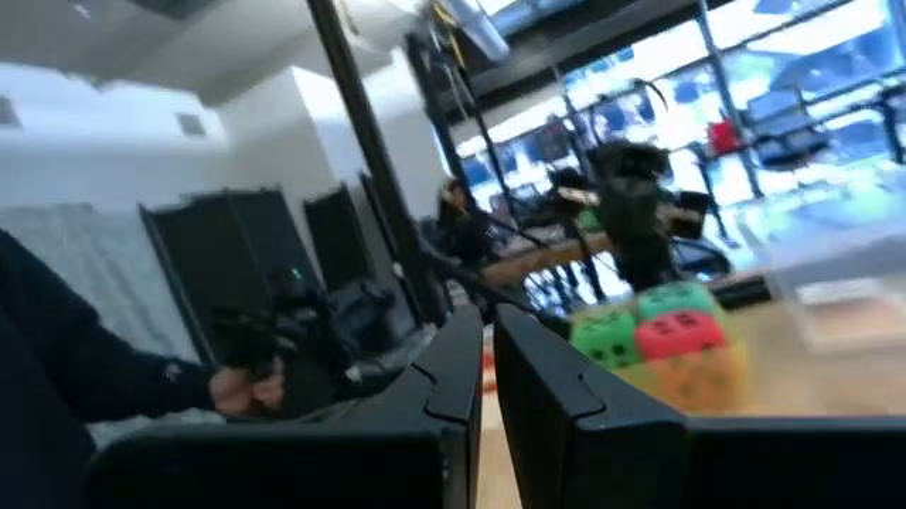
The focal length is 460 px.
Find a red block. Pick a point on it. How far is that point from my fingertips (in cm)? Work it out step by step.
Where the fingertips would meet: at (495, 331), depth ~ 10.9 cm
Red block: at (681, 332), depth ~ 48.3 cm
Forward = object depth - fingertip depth = 48.3 - 10.9 = 37.4 cm
Right of the fingertips ~ 23.2 cm
Down from the fingertips ~ 6.6 cm
Straight-line distance = sqrt(forward**2 + right**2 + down**2) = sqrt(37.4**2 + 23.2**2 + 6.6**2) = 44.5 cm
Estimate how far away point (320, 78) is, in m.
4.223
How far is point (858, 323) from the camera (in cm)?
47.6
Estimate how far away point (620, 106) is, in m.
4.494
